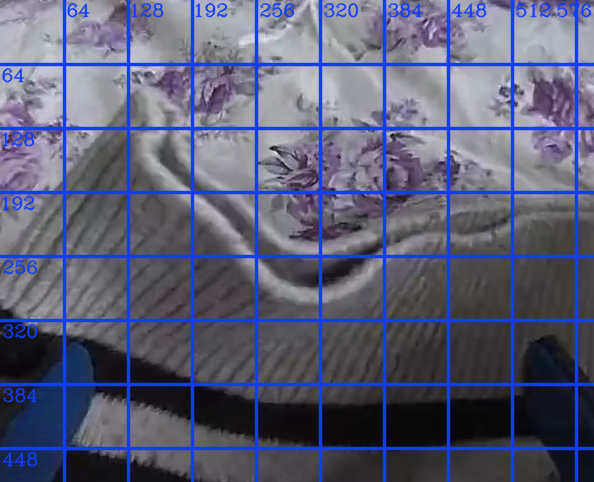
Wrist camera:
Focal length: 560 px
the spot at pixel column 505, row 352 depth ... 5 in
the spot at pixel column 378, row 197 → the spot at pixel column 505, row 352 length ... 3 in
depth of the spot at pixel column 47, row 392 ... 4 in
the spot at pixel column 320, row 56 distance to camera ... 9 in
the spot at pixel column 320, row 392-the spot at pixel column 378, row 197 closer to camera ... The spot at pixel column 320, row 392
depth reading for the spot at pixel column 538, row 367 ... 4 in
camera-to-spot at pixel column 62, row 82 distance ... 9 in
